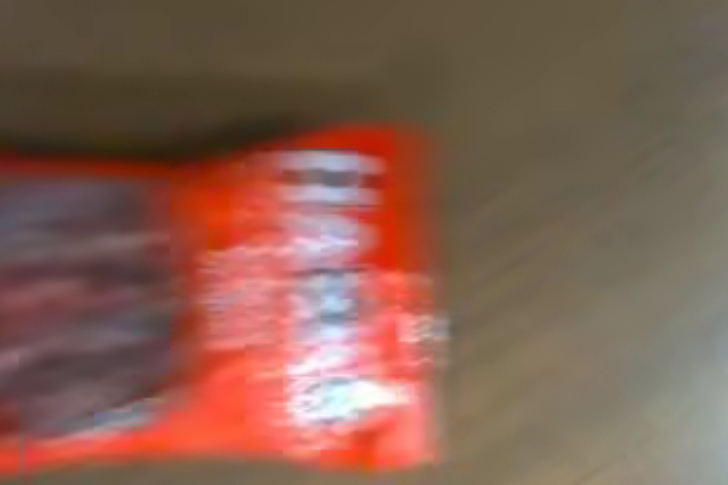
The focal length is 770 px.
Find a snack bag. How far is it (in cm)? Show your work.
Position in the image: (102, 309)
Edges: (124, 163), (143, 457)
Size in the image = √((143 − 124)² + (457 − 163)²) = 295 px
True size ≈ 9.5 cm
Depth = focal length × true size ÷ size in the image = 770 × 9.5 ÷ 295 = 24.8 cm
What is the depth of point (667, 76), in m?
0.270
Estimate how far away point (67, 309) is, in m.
0.239
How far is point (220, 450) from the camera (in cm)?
25.7
